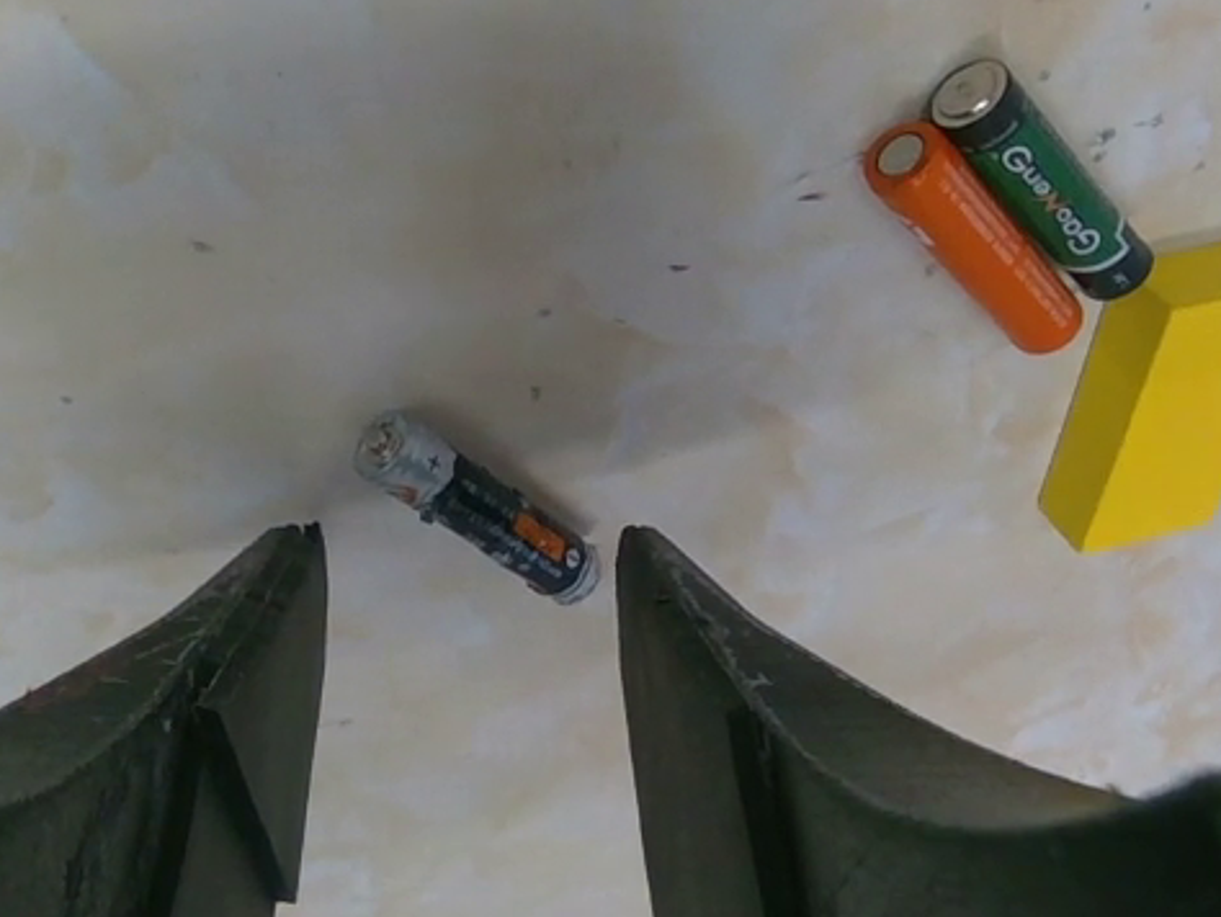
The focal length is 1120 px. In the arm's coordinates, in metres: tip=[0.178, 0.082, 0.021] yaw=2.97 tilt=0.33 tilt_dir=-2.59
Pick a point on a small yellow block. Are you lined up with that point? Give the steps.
Small yellow block: pixel (1201, 338)
Going straight down, the gripper lands at: (459, 541)
Gap right in the image ≈ 0.107 m
Gap up in the image ≈ 0.021 m
Image right, in the arm's axes = (cos(yaw), sin(yaw)) = (cos(2.97), sin(2.97)) = (-0.985, 0.171)
Image up, in the arm's axes = (-sin(yaw), cos(yaw)) = (-0.171, -0.985)
Move = gap right × image right + gap up × image up = 0.107 × (-0.985, 0.171) + 0.021 × (-0.171, -0.985) = (-0.109, -0.002) m
Target = tip + move = (0.178, 0.082) + (-0.109, -0.002) = (0.069, 0.080) m
Length of the move = √((-0.109)² + (-0.002)²) = 0.109 m
Lined up (within 0.02 m)? 0.109 ≥ 0.02, so no
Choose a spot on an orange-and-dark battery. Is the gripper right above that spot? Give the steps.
Orange-and-dark battery: pixel (928, 186)
Going straight down, the gripper lands at: (459, 541)
Gap right in the image ≈ 0.057 m
Gap up in the image ≈ 0.047 m
Image right, in the arm's axes = (cos(yaw), sin(yaw)) = (cos(2.97), sin(2.97)) = (-0.985, 0.171)
Image up, in the arm's axes = (-sin(yaw), cos(yaw)) = (-0.171, -0.985)
Move = gap right × image right + gap up × image up = 0.057 × (-0.985, 0.171) + 0.047 × (-0.171, -0.985) = (-0.064, -0.037) m
Target = tip + move = (0.178, 0.082) + (-0.064, -0.037) = (0.114, 0.045) m
Length of the move = √((-0.064)² + (-0.037)²) = 0.074 m
Lined up (within 0.02 m)? 0.074 ≥ 0.02, so no
